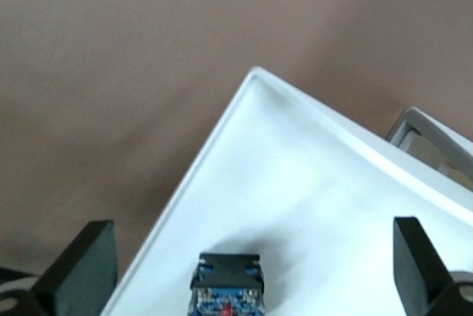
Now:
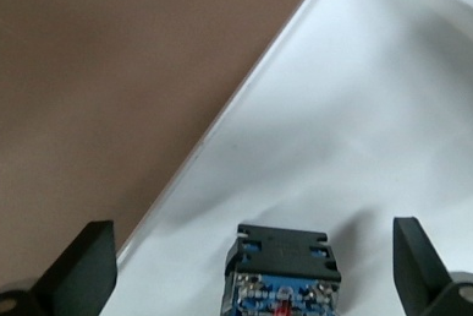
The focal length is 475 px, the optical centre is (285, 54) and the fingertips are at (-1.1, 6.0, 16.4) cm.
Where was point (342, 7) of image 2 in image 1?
[253, 111]
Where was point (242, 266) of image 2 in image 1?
[199, 283]
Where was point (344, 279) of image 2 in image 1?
[269, 286]
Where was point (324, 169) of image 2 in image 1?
[252, 214]
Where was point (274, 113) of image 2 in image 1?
[216, 179]
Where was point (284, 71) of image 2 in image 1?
[219, 155]
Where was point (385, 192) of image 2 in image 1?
[294, 228]
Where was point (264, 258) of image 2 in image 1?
[213, 276]
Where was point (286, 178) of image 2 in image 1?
[227, 221]
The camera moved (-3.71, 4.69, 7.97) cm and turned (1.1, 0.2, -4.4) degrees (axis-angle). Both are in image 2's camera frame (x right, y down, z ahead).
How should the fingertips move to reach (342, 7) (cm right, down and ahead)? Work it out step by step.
In image 1: (253, 111)
Lens distortion: small
Without the rotation = (253, 111) rotated by (-1.1, -0.2, 4.4) degrees = (247, 118)
Parallax in y = 118 - 7 = 111 px
Pixels from centre = 118 - 54 = 64 px
Depth = (focal length × move down - pixels from centre × move ahead) / parallax = (475 × 4.69 - 64 × 7.97) / 111 = (2227.75 - 510.08) / 111 = 1717.67 / 111 = 15.5 cm
Right of the camera = (x - centre x) × depth / focal length = (342 - 285) × 15.5 / 475 = 1.9 cm
Down from the camera = (y - centre y) × depth / focal length = (7 - 54) × 15.5 / 475 = -1.5 cm
Offset = (right, down, depth) - fingertips = (1.9, -1.5, 15.5) - (-1.1, 6.0, 16.4) = (3.0, -7.5, -0.9) cm
Between the fingers? no
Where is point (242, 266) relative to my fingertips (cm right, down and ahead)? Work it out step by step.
In image 1: (199, 283)
Lens distortion: small
Without the rotation = (199, 283) rotated by (-1.1, -0.2, 4.4) degrees = (179, 287)
Parallax in x = 179 - 242 = -63 px
Pixels from centre = 179 - 285 = -106 px
Depth = (focal length × move right - pixels from centre × move ahead) / parallax = (475 × (-3.71) - (-106) × 7.97) / (-63) = (-1762.25 - (-844.82)) / (-63) = -917.43 / (-63) = 14.6 cm
Right of the camera = (x - centre x) × depth / focal length = (242 - 285) × 14.6 / 475 = -1.3 cm
Down from the camera = (y - centre y) × depth / focal length = (266 - 54) × 14.6 / 475 = 6.5 cm
Offset = (right, down, depth) - fingertips = (-1.3, 6.5, 14.6) - (-1.1, 6.0, 16.4) = (-0.2, 0.5, -1.8) cm
Between the fingers? yes
